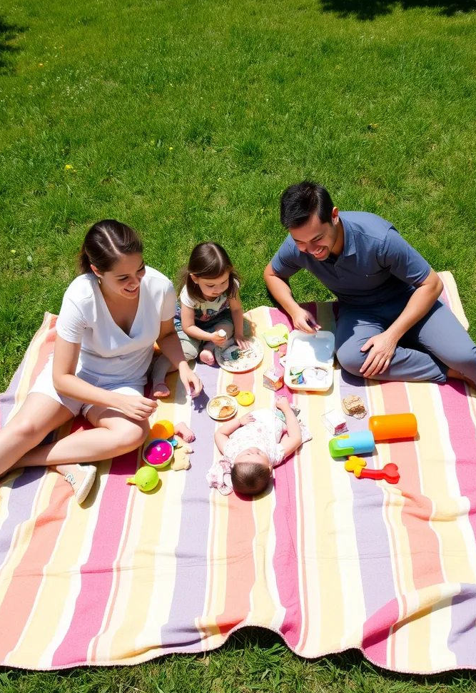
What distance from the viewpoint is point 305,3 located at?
28.4 ft

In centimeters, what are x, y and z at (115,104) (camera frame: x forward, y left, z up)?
(613, 144, 283)

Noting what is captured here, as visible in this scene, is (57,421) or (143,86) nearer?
(57,421)

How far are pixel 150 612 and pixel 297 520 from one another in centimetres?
87

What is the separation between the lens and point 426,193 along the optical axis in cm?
474

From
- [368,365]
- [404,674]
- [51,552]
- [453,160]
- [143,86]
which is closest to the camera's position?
[404,674]

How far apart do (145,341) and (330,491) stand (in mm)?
1389

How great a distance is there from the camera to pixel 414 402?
3.25 metres

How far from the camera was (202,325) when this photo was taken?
374 cm

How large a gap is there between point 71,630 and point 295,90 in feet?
18.9

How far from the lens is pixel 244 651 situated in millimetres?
2366

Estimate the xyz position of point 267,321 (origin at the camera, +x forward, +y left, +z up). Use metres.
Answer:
(3.93, -0.23, 0.19)

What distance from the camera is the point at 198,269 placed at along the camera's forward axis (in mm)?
3232

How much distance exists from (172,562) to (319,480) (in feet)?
2.99

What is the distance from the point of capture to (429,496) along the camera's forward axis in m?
2.82

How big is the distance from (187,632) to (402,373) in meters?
1.95

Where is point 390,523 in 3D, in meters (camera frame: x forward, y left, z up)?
(2.71, -0.79, -0.92)

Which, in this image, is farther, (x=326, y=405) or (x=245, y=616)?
(x=326, y=405)

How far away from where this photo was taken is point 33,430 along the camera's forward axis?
293 centimetres

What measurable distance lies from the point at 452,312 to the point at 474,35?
17.4 feet

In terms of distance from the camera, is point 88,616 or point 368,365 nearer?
point 88,616

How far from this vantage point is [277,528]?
271 centimetres

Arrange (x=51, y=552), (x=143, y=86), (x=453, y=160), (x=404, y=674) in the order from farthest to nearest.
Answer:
(x=143, y=86) → (x=453, y=160) → (x=51, y=552) → (x=404, y=674)
